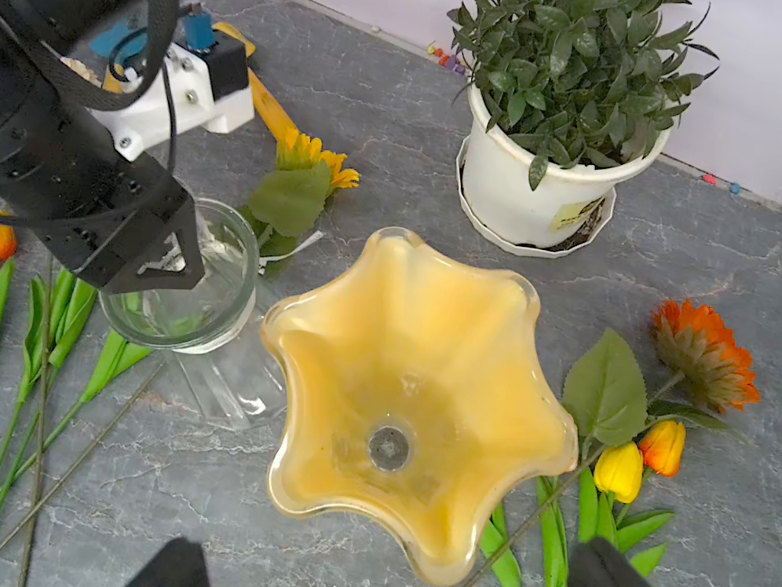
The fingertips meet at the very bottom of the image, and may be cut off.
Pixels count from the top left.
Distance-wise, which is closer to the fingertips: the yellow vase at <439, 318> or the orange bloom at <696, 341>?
The yellow vase

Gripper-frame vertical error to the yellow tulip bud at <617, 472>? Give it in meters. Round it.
0.24 m down

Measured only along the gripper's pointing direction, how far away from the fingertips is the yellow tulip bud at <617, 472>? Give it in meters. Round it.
0.25 m

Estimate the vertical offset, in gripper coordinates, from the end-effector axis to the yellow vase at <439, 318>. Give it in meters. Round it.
0.06 m down

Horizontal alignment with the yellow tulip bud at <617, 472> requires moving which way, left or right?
Right

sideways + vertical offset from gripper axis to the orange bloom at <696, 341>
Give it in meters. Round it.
0.26 m right, 0.16 m down

